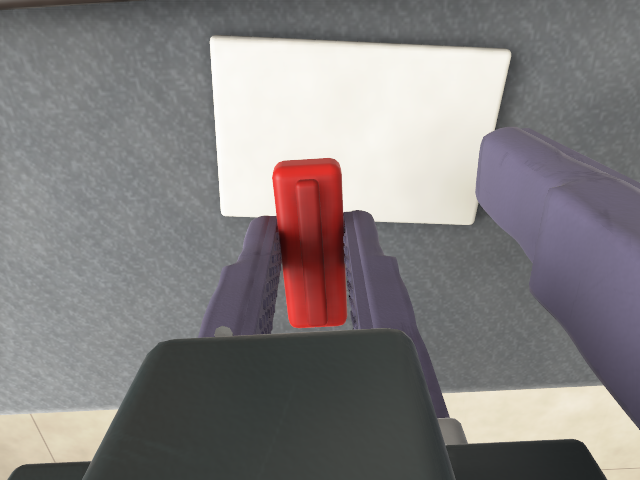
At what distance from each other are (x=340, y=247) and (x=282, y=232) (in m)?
0.022

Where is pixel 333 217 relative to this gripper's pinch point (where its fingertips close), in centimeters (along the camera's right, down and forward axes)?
(0.8, -0.5, -1.7)

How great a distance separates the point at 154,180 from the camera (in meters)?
0.231

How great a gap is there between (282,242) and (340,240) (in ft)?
0.069

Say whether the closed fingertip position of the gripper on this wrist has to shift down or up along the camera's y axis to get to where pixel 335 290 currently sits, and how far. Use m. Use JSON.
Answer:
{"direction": "down", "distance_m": 0.022}

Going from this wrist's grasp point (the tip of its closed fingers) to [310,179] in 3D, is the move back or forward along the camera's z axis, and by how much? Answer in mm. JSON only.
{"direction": "back", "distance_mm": 24}

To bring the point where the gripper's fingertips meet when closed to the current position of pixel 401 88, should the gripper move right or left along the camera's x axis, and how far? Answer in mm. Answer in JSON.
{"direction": "right", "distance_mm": 42}

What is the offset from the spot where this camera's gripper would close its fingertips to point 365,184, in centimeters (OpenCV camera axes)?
(2.7, -2.6, 5.8)

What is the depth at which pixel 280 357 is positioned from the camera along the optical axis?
0.047m

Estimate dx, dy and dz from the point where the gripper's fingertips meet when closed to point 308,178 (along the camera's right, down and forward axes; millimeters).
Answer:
(-1, -18, -24)

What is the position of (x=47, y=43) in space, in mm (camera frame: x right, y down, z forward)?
(-127, -91, 201)

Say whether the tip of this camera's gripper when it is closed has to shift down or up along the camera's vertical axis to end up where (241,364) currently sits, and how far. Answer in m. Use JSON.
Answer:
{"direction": "down", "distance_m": 0.016}

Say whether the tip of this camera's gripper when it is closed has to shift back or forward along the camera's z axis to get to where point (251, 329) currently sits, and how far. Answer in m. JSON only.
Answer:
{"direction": "back", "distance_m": 0.065}

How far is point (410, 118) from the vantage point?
0.212 m

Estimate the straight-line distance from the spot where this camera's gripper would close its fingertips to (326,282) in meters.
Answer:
0.020

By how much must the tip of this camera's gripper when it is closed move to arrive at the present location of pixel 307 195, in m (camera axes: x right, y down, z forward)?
(-0.001, -0.012, -0.024)

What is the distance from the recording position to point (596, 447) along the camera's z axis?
1430mm

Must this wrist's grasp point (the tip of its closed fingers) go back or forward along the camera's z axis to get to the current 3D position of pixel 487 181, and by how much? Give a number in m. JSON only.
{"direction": "back", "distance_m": 0.077}

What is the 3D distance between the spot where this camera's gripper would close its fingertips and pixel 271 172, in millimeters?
67

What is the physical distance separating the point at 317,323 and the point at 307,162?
6.2 centimetres
